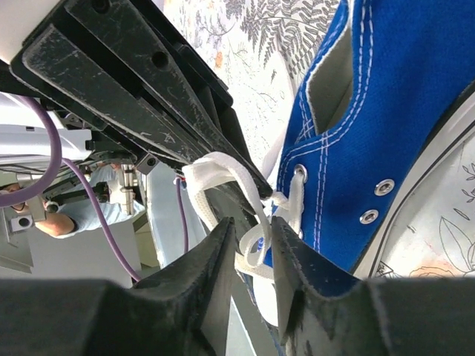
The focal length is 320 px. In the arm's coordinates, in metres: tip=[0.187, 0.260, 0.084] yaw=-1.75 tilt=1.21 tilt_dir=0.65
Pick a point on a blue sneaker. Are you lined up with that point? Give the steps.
Blue sneaker: pixel (421, 64)
Going straight down, the gripper lands at: (260, 219)
Error right in the picture ~ 0.060 m
Error up in the picture ~ 0.062 m
Picture right, in the arm's axes = (cos(yaw), sin(yaw)) = (cos(-1.75), sin(-1.75)) = (-0.178, -0.984)
Picture up, in the arm's axes = (-sin(yaw), cos(yaw)) = (0.984, -0.178)
Move = error right * picture right + error up * picture up = 0.060 * (-0.178, -0.984) + 0.062 * (0.984, -0.178) = (0.050, -0.070) m
Goal = tip + move = (0.187, 0.260) + (0.050, -0.070) = (0.237, 0.190) m
Length of the move = sqrt(0.050**2 + (-0.070)**2) = 0.086 m
Lined up (within 0.02 m)? 0.086 >= 0.02, so no
